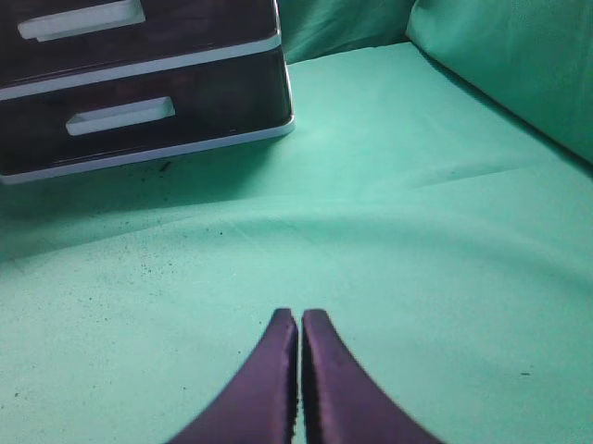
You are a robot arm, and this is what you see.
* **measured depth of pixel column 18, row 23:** 37.6cm.
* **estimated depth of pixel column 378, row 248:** 29.4cm.
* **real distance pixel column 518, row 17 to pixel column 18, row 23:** 40.3cm.
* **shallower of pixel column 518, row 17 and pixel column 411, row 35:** Pixel column 518, row 17.
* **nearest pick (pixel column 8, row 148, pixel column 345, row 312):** Pixel column 345, row 312.
